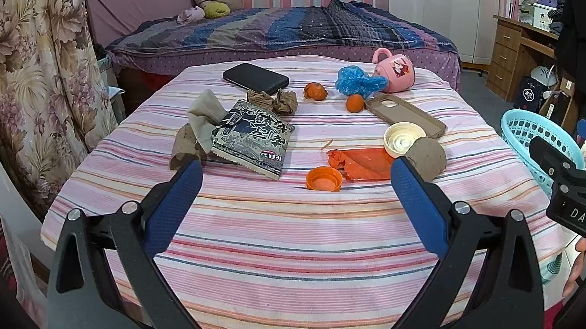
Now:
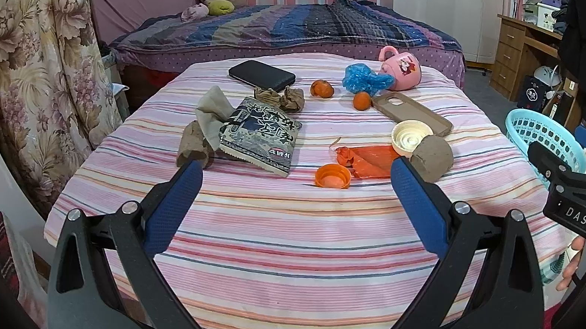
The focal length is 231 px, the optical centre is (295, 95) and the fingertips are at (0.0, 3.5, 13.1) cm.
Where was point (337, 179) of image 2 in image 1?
[328, 182]
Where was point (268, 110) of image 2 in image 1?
[260, 113]
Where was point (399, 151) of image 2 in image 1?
[391, 153]
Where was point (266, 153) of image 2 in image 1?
[258, 156]
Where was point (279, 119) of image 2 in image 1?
[271, 122]
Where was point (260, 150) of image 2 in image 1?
[252, 152]
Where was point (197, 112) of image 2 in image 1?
[189, 115]
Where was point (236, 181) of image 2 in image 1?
[229, 184]
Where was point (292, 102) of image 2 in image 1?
[285, 104]
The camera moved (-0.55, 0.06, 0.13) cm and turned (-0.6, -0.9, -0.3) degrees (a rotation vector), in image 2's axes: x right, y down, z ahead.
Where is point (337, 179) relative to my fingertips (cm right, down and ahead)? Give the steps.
In image 1: (328, 182)
Lens distortion: small
Without the rotation = (328, 182) rotated by (0.6, 0.9, 0.3) degrees = (331, 180)
Disparity in x = 331 − 337 = -6 px, too small to triangulate
Estimated depth ≈ 25.4 cm
Right of the camera ≈ 4.9 cm
Down from the camera ≈ 9.8 cm
Offset = (right, down, depth) − fingertips = (4.9, 9.8, 25.4) − (0.0, 3.5, 13.1) = (4.9, 6.3, 12.3) cm
Would closing now pinch that exact spot? no
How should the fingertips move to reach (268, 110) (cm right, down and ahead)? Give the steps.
In image 1: (260, 113)
Lens distortion: small
Without the rotation = (260, 113) rotated by (0.6, 0.9, 0.3) degrees = (264, 110)
Disparity in x = 264 − 268 = -4 px, too small to triangulate
Estimated depth ≈ 33.5 cm
Right of the camera = (x − centre x) × depth ÷ focal length = (268 − 295) × 33.5 ÷ 231 = -3.9 cm
Down from the camera = (y − centre y) × depth ÷ focal length = (110 − 95) × 33.5 ÷ 231 = 2.2 cm
Offset = (right, down, depth) − fingertips = (-3.9, 2.2, 33.5) − (0.0, 3.5, 13.1) = (-3.9, -1.3, 20.4) cm
Would closing now pinch that exact spot? no
